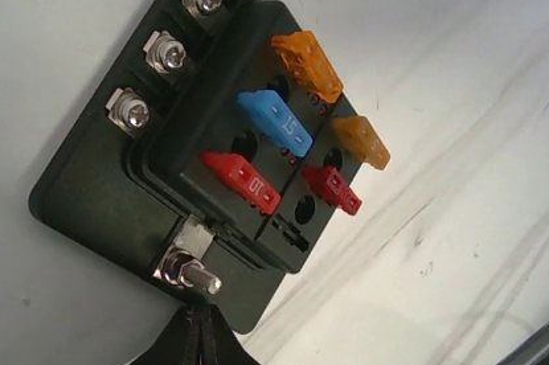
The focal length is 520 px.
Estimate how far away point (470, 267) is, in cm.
27.3
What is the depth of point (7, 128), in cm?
10.4
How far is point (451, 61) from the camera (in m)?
0.198
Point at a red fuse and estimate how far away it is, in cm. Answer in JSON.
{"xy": [230, 167], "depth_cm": 10.8}
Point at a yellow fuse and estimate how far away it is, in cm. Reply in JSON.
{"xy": [300, 53], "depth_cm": 11.1}
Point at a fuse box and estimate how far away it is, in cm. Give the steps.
Location: (204, 169)
Edges: (144, 279), (305, 30)
Apparent size = √((305 − 144)² + (279 − 30)²) = 297 px
Real size ≈ 7.0 cm
Depth = focal length × real size ÷ apparent size = 520 × 7.0 ÷ 297 = 12.3 cm
